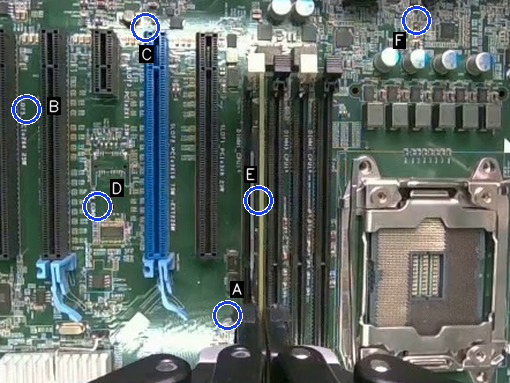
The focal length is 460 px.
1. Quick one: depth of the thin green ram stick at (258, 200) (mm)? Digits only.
191
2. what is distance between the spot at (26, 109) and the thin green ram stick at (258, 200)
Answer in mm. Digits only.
102
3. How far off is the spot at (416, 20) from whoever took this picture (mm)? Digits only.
196
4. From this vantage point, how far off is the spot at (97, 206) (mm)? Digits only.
185
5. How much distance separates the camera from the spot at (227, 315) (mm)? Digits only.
194
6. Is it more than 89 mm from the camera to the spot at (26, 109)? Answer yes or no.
Yes
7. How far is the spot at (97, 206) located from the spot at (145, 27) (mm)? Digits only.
76
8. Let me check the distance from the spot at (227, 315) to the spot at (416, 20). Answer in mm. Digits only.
150
